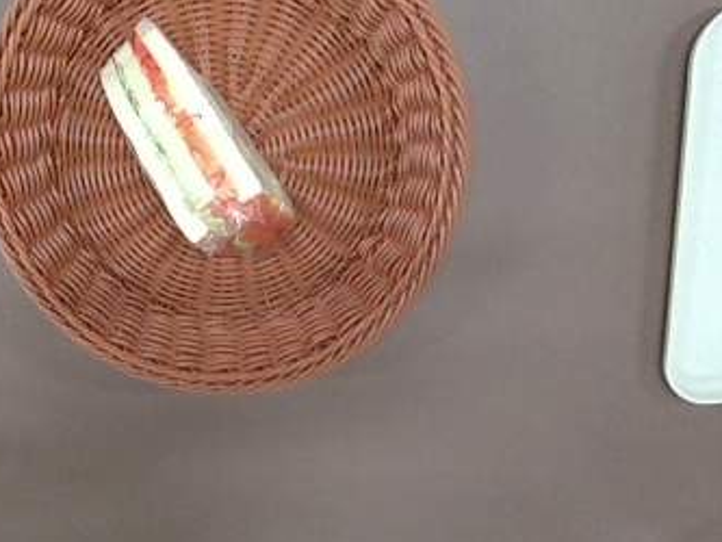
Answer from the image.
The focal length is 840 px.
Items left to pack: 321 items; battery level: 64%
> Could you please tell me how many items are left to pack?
There are 321 items left to pack.
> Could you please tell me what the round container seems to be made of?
Woven wicker or wicker-like plastic
> What depth does the camera see the basket located at (72, 274) at? No need to be exact.
0.55 m
> Measure the width of the sandwich located at (198, 144) from the image. No need to be exact.
0.06 m
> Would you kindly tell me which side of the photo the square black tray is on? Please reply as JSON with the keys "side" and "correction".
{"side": "right", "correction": "The tray at the edge of the photo is white or pale with rounded corners, not square and black."}
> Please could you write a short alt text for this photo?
A wrapped sandwich lies in a round brown woven basket on a grey-brown surface, with part of a pale tray at the right edge.
> Find the real distance, not the image one, between the sandwich located at (198, 144) and the basket located at (72, 274). No need to be exact.
0.14 m
